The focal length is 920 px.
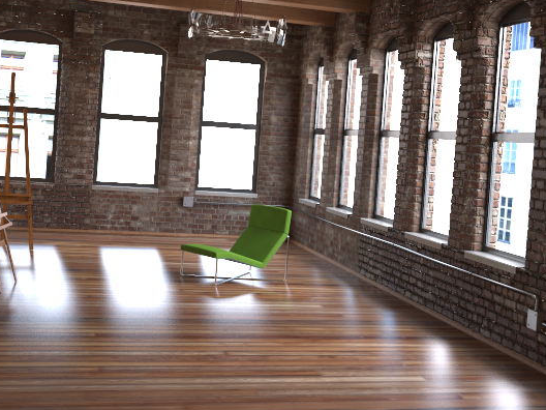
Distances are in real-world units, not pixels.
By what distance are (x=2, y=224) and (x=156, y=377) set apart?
12.0 feet

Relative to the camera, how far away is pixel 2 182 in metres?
13.3

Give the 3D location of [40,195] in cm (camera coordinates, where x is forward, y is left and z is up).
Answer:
(1339, 329, 15)

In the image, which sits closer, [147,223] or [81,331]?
[81,331]

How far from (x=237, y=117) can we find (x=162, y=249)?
2823 millimetres

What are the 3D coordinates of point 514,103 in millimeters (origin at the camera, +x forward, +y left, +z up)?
(7585, -2041, 860)

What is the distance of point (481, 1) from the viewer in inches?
305

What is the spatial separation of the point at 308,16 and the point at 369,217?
3.01 meters

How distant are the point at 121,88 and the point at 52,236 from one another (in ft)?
7.98

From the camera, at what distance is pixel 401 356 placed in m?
6.81

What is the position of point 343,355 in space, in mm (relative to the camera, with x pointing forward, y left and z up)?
(6743, -522, -1100)

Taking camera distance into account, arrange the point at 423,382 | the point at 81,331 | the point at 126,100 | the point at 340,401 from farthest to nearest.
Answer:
1. the point at 126,100
2. the point at 81,331
3. the point at 423,382
4. the point at 340,401

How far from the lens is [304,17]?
12059mm

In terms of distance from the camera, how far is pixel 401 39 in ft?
31.2

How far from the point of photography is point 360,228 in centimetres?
1081

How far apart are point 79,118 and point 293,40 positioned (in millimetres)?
3377

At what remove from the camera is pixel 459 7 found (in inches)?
311

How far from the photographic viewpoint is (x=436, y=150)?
909 centimetres

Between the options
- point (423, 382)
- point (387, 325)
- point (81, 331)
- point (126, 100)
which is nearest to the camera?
point (423, 382)

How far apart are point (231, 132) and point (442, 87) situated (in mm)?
5494

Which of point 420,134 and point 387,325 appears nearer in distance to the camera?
point 387,325

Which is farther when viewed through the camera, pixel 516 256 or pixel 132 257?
pixel 132 257

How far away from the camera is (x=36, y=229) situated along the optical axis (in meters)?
13.4
